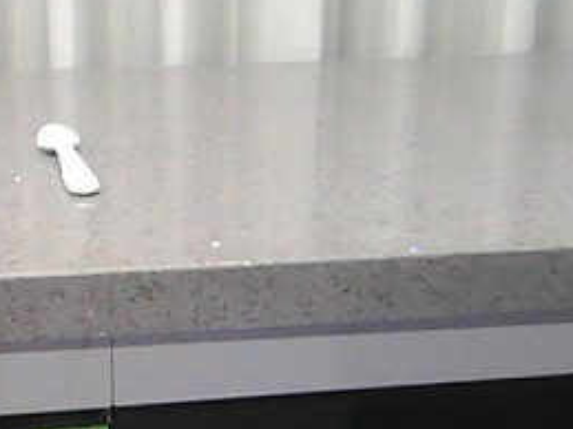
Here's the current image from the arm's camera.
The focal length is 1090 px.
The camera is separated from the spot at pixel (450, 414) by six hundred sixty-five millimetres.
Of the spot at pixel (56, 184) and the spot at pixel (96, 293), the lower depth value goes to the spot at pixel (96, 293).
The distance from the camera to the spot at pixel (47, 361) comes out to five hundred eighty-five millimetres.
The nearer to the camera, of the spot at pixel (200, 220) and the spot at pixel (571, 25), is the spot at pixel (200, 220).
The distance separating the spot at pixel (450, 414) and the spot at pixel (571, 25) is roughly seven hundred eighty millimetres.
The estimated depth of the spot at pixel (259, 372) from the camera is six hundred twenty-two millimetres.
